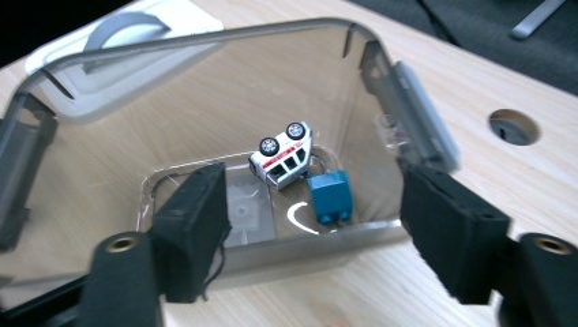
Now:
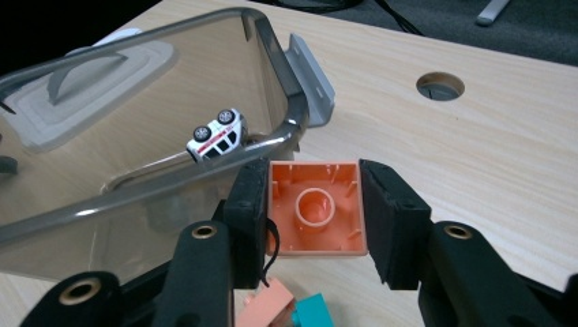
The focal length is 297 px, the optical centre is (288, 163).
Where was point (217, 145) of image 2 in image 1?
[284, 161]
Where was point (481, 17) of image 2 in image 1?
[517, 29]
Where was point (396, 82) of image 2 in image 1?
[466, 113]
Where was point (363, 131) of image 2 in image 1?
hidden
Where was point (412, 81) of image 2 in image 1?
[482, 114]
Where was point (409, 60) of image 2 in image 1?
[481, 90]
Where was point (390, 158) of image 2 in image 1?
hidden
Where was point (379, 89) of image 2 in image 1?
[448, 118]
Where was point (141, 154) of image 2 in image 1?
[187, 148]
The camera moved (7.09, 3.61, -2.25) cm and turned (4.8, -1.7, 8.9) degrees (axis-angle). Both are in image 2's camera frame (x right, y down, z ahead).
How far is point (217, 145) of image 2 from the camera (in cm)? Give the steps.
In image 1: (284, 161)
Lens distortion: small
With the camera's turn undone = (284, 161) rotated by (-4.8, 1.7, -8.9) degrees = (294, 186)
Parallax in x = 294 − 217 = 77 px
Pixels from centre = 294 − 288 = 6 px
Depth = (focal length × move right − pixels from centre × move ahead) ÷ parallax = (297 × 7.09 − 6 × (-2.25)) ÷ 77 = (2105.73 − (-13.5)) ÷ 77 = 2119.23 ÷ 77 = 27.5 cm
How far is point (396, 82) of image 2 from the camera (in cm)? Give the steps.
In image 1: (466, 113)
Lens distortion: small
With the camera's turn undone = (466, 113) rotated by (-4.8, 1.7, -8.9) degrees = (467, 110)
Parallax in x = 467 − 396 = 71 px
Pixels from centre = 467 − 288 = 179 px
Depth = (focal length × move right − pixels from centre × move ahead) ÷ parallax = (297 × 7.09 − 179 × (-2.25)) ÷ 71 = (2105.73 − (-402.75)) ÷ 71 = 2508.48 ÷ 71 = 35.3 cm
